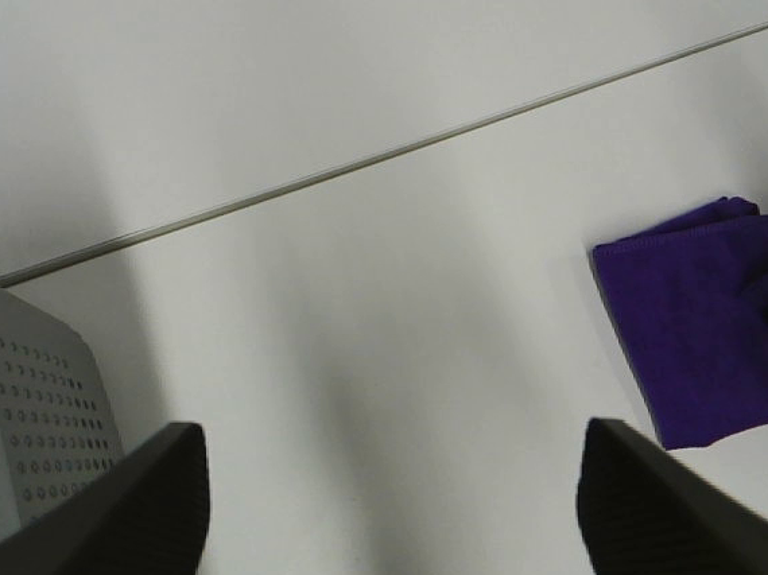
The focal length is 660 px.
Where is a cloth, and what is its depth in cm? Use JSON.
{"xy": [714, 292], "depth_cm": 40.1}
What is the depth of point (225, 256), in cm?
40.8
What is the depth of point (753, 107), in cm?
43.8
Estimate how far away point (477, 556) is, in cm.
36.8
